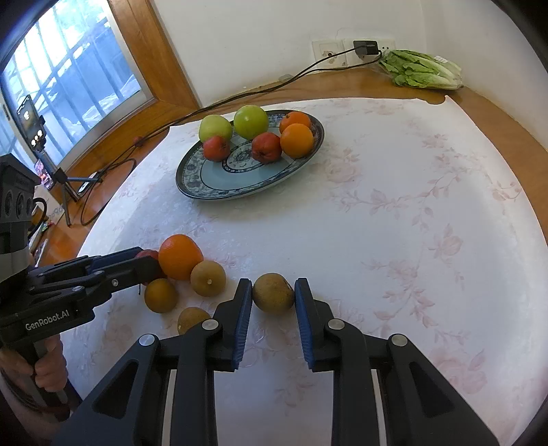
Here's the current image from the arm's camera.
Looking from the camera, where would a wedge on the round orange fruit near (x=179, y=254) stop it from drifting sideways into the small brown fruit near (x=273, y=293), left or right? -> Right
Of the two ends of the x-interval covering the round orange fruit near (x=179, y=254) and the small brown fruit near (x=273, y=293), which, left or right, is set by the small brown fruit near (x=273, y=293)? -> Right
